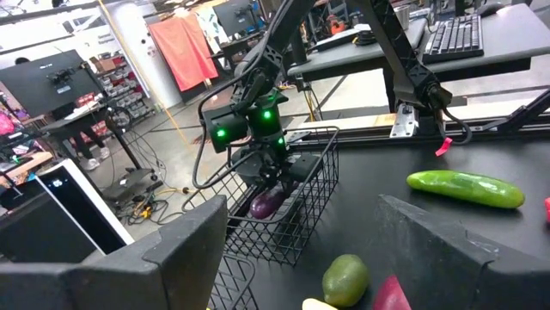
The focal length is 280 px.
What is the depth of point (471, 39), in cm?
87.9
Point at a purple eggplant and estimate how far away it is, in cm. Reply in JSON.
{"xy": [268, 201], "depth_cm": 55.5}
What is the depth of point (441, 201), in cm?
47.0
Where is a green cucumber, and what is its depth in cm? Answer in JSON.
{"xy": [482, 189], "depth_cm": 43.0}
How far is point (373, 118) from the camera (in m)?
0.84
